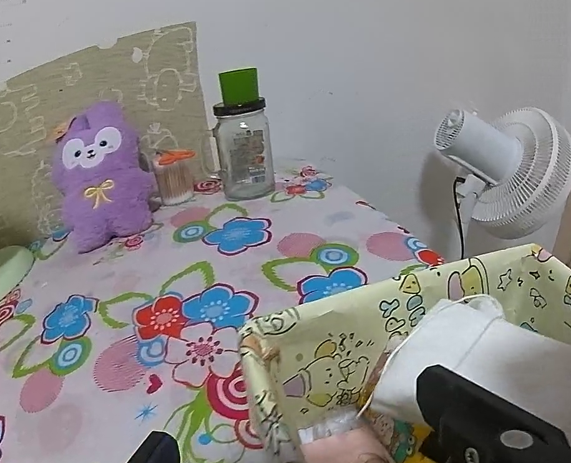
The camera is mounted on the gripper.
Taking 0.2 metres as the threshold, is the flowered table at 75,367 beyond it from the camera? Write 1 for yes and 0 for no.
1
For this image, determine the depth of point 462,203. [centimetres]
69.3 centimetres
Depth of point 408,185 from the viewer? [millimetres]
824 millimetres
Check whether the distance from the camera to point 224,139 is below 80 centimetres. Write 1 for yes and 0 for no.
1
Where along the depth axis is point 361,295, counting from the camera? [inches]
7.1 inches
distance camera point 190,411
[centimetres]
24.1 centimetres
